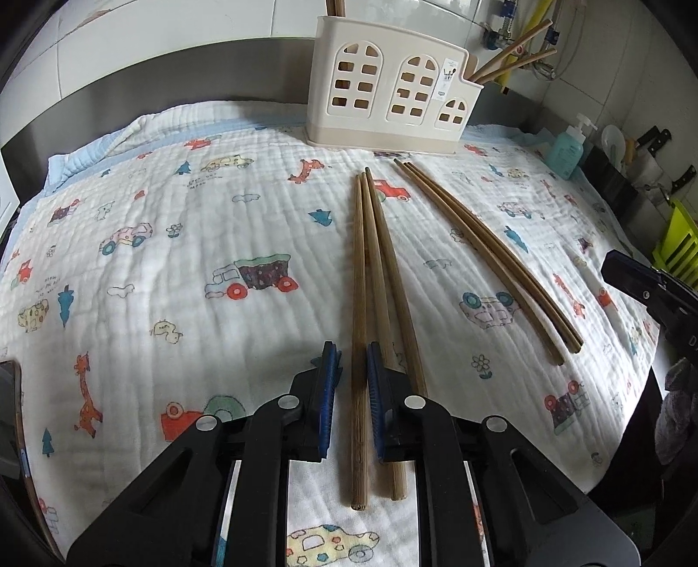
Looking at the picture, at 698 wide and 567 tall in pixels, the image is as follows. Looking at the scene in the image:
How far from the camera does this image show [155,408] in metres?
0.093

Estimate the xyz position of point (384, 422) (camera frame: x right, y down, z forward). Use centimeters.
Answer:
(1.0, 4.2, 7.3)

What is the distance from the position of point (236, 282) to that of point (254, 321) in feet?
0.091

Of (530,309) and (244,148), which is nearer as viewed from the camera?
(530,309)

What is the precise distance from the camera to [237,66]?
23.5 centimetres

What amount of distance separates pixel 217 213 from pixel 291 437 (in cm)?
16.4

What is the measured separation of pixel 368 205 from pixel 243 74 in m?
0.262

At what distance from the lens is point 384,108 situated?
0.233 meters

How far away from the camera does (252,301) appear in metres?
0.140

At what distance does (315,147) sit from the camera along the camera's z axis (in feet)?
0.833

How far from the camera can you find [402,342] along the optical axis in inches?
5.56

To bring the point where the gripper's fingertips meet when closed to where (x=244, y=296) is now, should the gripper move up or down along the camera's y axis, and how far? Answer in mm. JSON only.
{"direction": "up", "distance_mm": 27}

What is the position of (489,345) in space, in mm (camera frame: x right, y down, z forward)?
(85, 39, 148)

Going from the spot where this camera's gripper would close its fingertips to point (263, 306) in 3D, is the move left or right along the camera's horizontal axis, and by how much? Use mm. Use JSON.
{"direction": "left", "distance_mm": 48}

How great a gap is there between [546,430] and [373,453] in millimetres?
113

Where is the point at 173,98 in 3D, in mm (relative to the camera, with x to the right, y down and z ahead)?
(-231, -238, 228)

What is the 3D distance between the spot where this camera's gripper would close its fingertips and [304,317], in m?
0.031

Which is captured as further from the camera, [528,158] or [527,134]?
[527,134]

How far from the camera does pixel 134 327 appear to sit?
0.372ft

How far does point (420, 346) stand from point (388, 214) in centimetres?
10.8

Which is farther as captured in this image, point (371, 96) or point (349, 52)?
point (371, 96)

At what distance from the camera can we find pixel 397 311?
15.1cm

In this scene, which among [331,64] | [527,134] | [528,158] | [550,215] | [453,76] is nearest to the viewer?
[331,64]

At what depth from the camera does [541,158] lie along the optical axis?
0.453 metres

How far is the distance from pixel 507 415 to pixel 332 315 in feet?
0.384

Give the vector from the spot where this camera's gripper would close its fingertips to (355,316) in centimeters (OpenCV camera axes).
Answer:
(0.2, -1.6, 1.2)

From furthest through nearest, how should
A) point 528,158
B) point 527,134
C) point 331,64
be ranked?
point 527,134 → point 528,158 → point 331,64
